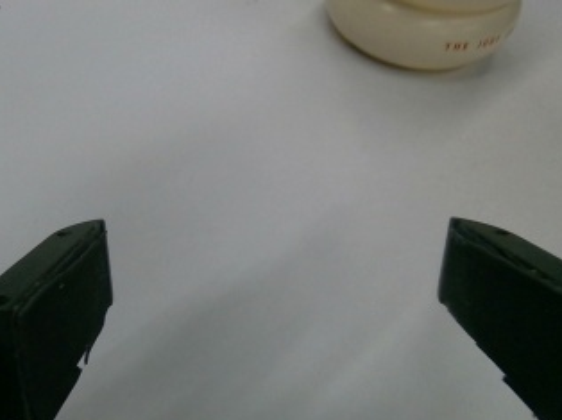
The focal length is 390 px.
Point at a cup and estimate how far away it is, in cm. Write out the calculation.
Pixel: (428, 31)
Endpoints: (342, 35), (507, 35)
Apparent span = 507 - 342 = 165 px
Real span ≈ 8.2 cm
Distance from the camera = focal length * real span / apparent span = 390 * 8.2 / 165 = 19.4 cm
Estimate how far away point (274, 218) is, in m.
0.156
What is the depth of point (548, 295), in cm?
6.5
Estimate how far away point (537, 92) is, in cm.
20.3
